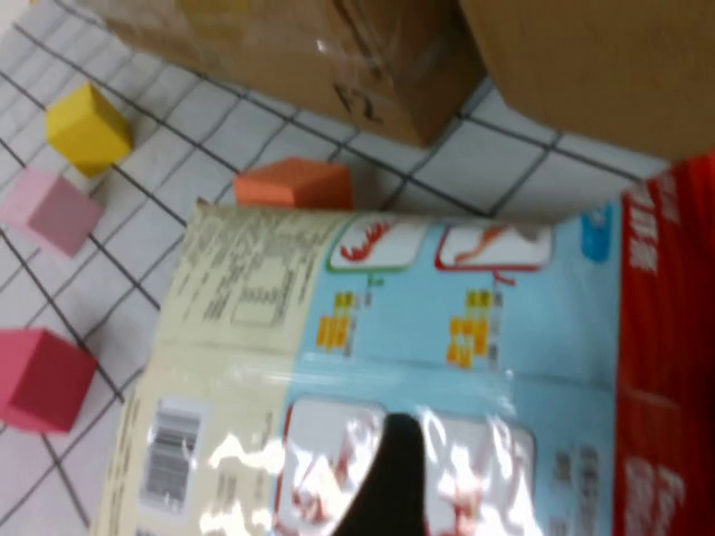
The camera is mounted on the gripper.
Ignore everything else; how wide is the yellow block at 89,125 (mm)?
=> 51 mm.
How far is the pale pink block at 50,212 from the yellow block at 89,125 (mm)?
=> 59 mm.
